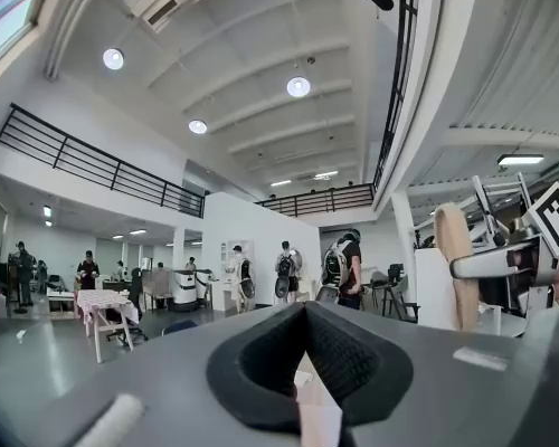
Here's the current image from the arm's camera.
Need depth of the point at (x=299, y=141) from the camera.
6.59 metres
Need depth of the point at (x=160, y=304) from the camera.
4.10 metres
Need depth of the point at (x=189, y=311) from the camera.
3.97 metres
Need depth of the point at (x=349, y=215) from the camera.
5.28 metres
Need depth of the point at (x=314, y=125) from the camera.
5.73 metres
